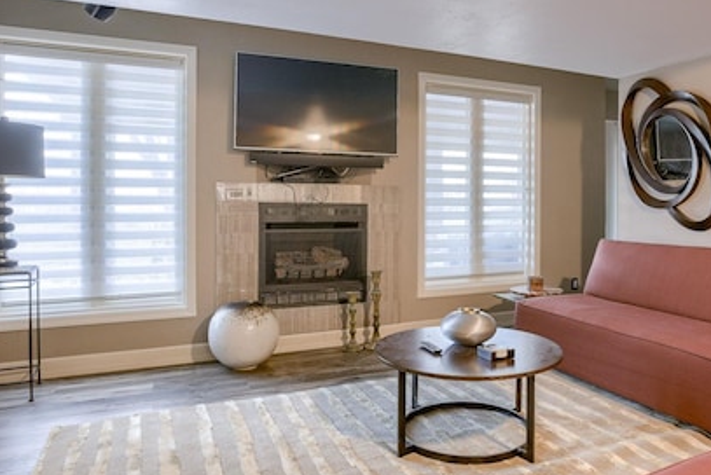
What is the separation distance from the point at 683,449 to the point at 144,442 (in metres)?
2.57

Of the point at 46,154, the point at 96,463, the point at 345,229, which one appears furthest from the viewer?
the point at 345,229

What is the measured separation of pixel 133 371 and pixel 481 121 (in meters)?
3.58

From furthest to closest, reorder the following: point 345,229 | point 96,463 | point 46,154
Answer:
point 345,229 → point 46,154 → point 96,463

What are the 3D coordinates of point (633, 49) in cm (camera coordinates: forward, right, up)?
(344, 197, 133)

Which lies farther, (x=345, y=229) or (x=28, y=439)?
(x=345, y=229)

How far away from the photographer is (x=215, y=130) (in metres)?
4.07

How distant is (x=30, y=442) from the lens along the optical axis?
112 inches

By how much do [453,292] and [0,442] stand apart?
3.37 m

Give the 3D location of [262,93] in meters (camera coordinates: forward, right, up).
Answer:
(4.05, -0.69, 1.11)

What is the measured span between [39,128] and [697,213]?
4.46 metres

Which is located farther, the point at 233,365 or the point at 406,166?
the point at 406,166

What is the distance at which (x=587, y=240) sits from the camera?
5.37m

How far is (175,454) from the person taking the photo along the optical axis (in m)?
2.54

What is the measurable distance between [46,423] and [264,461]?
1.40m

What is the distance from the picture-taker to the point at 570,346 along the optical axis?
328 centimetres

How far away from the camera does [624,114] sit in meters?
4.15

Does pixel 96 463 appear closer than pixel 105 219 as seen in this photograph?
Yes

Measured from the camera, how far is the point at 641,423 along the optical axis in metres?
2.65

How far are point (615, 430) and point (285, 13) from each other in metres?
2.91

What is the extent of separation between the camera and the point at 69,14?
372 centimetres

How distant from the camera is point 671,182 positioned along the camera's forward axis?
3.81m

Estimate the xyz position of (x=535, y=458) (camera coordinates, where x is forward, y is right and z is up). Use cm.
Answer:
(233, 82, -100)
